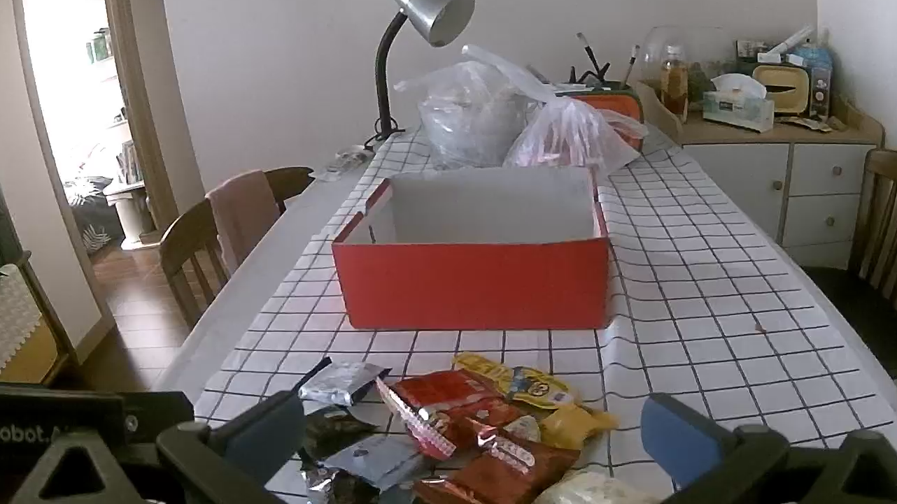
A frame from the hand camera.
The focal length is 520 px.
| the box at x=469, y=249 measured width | 27.5 cm |
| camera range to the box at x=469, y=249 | 49.3 cm |
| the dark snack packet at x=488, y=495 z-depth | 31.4 cm |
